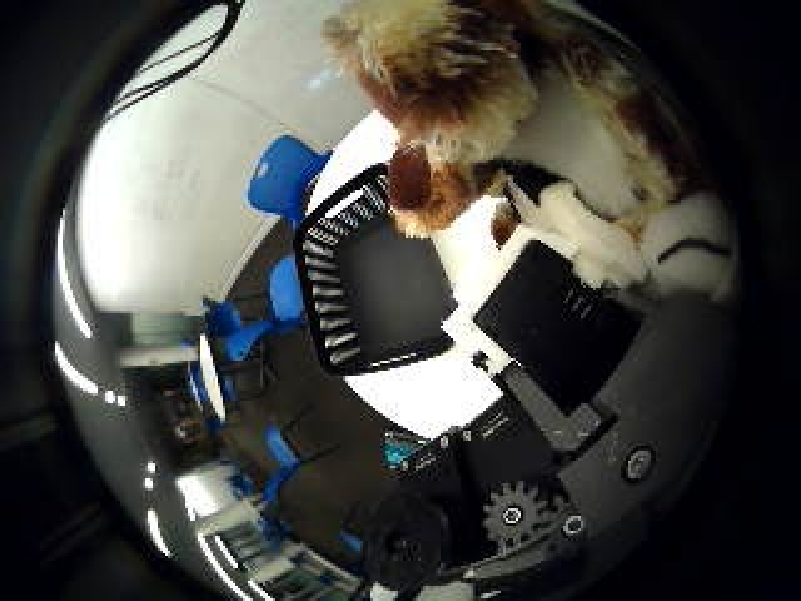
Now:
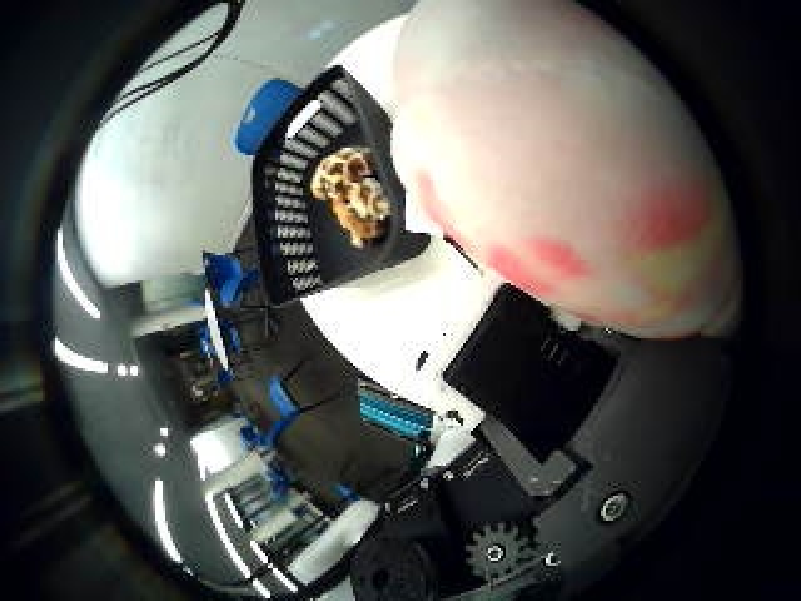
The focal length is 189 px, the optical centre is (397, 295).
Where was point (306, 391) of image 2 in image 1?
[309, 442]
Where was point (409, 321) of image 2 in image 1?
[443, 380]
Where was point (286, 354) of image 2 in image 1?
[284, 403]
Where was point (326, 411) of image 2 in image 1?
[328, 463]
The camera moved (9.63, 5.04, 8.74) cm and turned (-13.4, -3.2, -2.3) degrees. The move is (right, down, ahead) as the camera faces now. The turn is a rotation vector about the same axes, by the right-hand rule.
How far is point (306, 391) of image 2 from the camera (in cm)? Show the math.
Match in image 1: (309, 442)
Lens distortion: too large to triangulate
Depth ≈ 209.6 cm
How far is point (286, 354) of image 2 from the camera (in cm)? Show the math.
Match in image 1: (284, 403)
Lens distortion: too large to triangulate
Depth ≈ 219.7 cm
